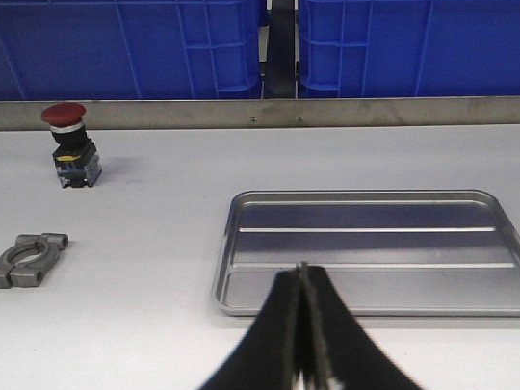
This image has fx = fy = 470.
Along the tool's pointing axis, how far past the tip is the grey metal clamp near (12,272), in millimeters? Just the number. 203
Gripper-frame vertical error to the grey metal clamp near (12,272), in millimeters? 116 down
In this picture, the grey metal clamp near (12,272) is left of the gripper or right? left
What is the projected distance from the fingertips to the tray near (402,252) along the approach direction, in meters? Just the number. 0.223
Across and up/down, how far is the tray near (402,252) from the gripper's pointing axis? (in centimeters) 8.3 right; 11.4 down
